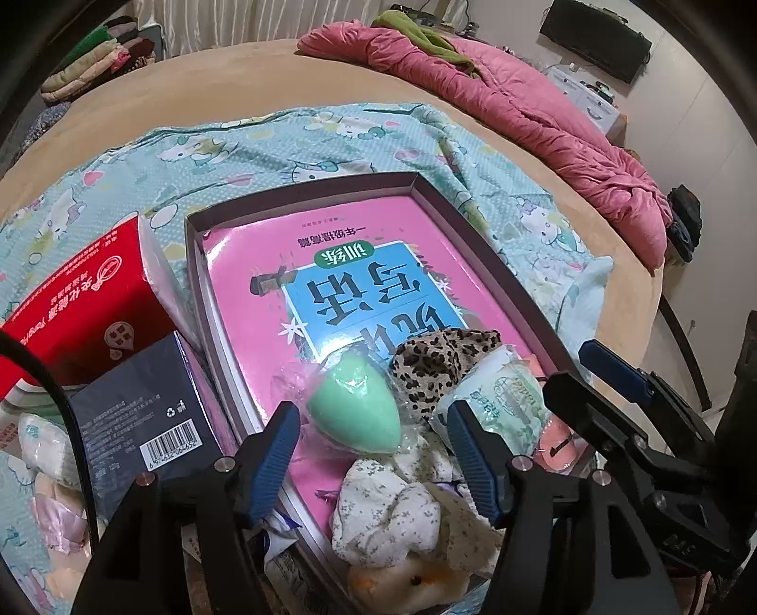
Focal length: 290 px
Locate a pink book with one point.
column 340, row 265
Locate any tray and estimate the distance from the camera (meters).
column 302, row 197, 0.228 metres
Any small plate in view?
no
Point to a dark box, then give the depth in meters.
column 138, row 416, 0.087 metres
